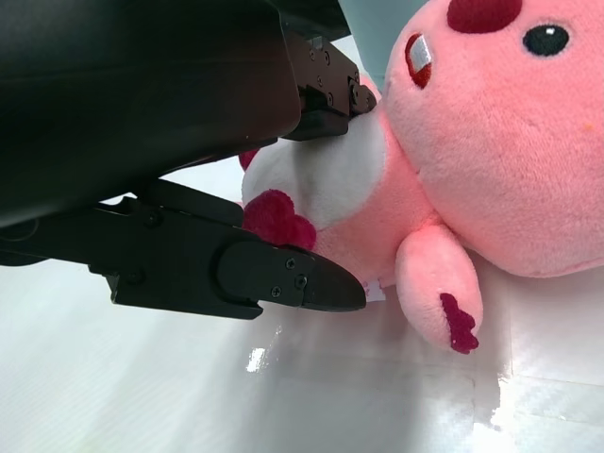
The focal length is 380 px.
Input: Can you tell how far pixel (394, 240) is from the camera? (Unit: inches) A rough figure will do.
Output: About 5 inches.
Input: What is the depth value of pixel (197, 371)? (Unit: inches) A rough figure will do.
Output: Maybe 8 inches.
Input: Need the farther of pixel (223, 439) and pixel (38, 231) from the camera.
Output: The farther one is pixel (223, 439).
